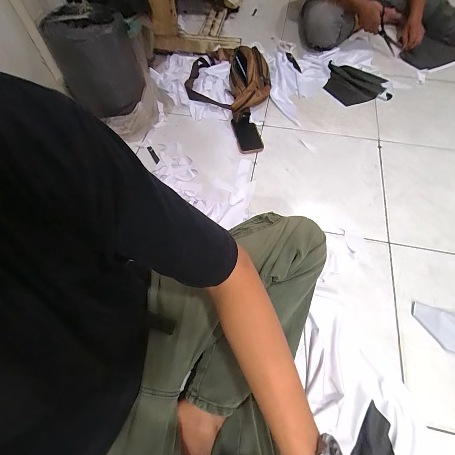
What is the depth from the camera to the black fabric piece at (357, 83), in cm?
100.2
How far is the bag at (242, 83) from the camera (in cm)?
99.0
